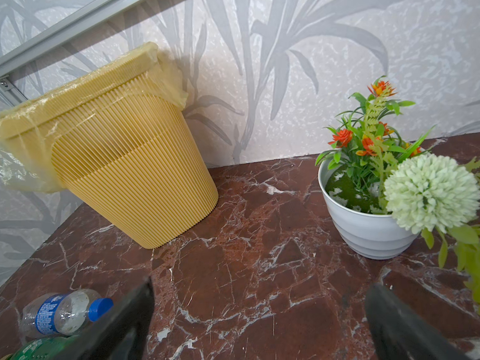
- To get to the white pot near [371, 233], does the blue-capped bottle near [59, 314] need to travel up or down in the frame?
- Up
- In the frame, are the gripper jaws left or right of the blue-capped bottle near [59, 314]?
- Right
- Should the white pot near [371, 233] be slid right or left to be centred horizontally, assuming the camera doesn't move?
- Left
